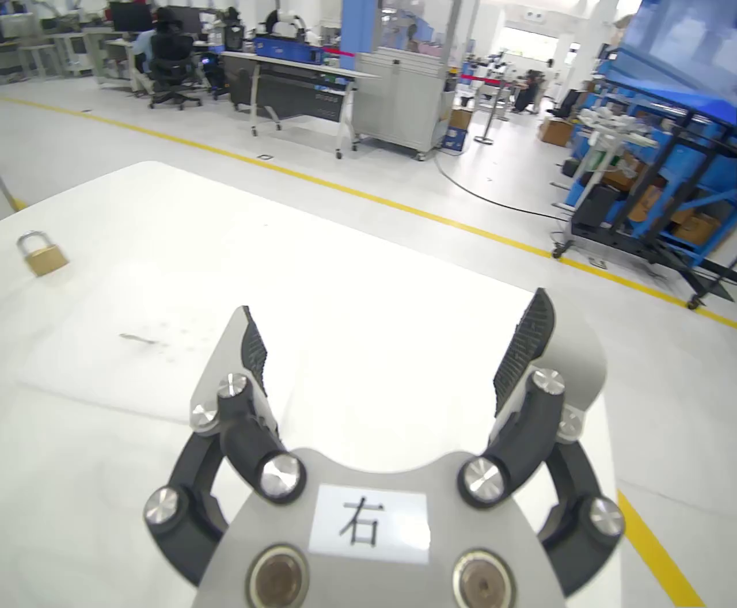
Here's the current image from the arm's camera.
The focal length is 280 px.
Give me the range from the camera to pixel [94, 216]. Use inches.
About 17.8 in

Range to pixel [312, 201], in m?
About 1.984 m

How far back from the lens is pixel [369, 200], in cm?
About 208.9 cm

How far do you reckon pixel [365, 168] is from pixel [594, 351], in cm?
About 262.1 cm

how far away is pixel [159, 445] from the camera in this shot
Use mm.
About 237 mm

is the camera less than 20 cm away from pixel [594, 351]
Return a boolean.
True

